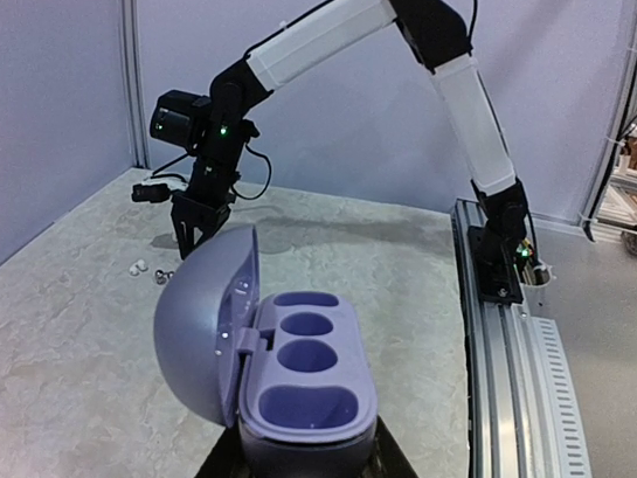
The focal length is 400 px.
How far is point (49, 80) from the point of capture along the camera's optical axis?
55.8 centimetres

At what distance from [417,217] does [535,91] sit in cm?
33.2

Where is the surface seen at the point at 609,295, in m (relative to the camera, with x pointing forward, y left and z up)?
(0.541, -0.487, -0.097)

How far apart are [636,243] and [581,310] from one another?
1.152 feet

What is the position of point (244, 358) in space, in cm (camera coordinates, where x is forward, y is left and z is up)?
(8.4, 1.6, -2.6)

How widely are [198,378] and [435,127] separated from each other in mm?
729

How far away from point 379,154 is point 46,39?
2.198 ft

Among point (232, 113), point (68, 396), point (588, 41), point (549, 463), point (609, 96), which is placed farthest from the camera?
point (609, 96)

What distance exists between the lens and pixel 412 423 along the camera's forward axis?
363mm

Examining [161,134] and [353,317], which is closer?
[353,317]

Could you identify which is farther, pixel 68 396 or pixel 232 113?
pixel 232 113

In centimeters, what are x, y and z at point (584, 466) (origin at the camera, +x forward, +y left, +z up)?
(30.2, -27.6, -23.6)

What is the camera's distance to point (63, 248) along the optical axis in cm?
56.1

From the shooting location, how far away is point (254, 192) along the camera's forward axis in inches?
29.94

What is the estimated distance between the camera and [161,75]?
784 millimetres

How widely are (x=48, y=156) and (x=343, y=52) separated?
0.580m

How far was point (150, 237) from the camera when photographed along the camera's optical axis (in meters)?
0.607

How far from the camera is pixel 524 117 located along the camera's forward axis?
659 mm

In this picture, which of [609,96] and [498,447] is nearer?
[498,447]

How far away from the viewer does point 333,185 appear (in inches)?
32.59

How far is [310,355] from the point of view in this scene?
89 millimetres

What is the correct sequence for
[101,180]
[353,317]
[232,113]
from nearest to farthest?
1. [353,317]
2. [232,113]
3. [101,180]

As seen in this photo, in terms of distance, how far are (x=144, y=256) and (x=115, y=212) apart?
0.170 meters
